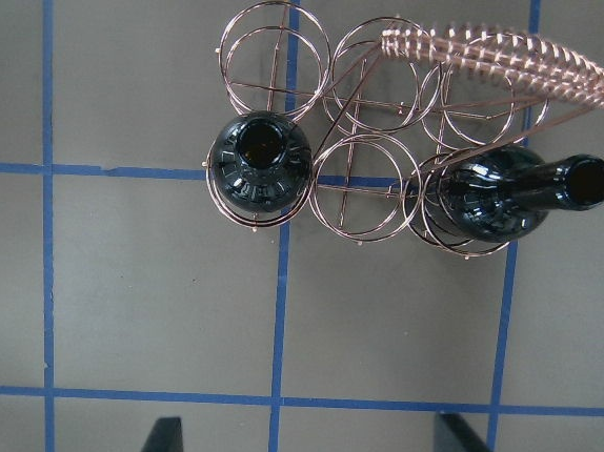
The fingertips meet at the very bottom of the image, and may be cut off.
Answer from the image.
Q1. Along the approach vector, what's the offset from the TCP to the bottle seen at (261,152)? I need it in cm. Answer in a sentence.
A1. The fingertips would come level with the bottle seen at (261,152) after a forward move of 9 cm.

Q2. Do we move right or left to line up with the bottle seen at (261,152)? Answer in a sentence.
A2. To center on the bottle seen at (261,152), the arm must translate left.

